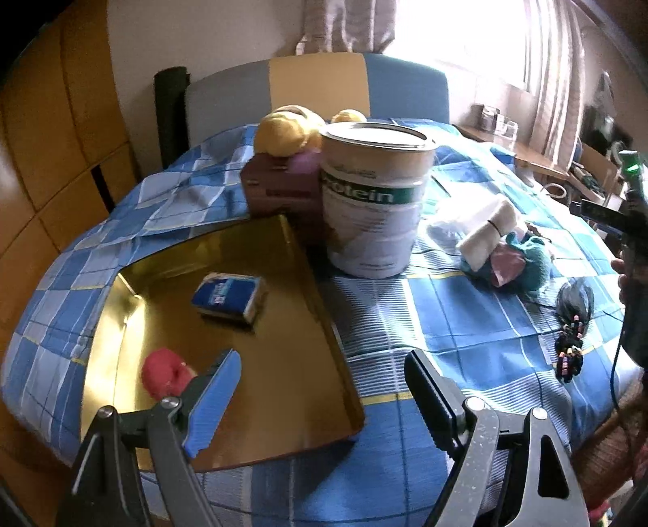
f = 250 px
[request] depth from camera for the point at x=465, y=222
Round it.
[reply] 31 centimetres
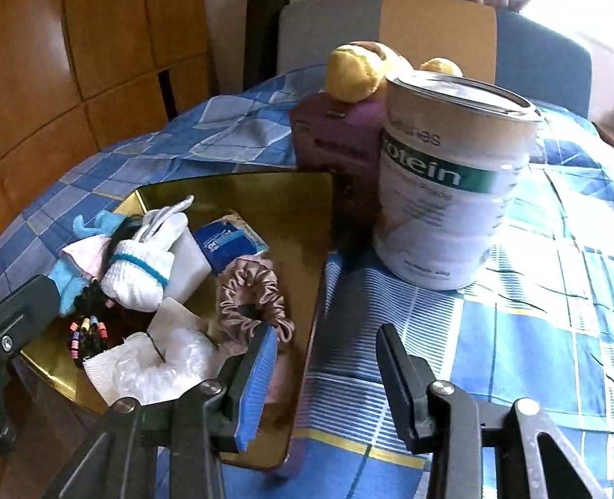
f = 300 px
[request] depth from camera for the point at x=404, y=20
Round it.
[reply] 67 centimetres
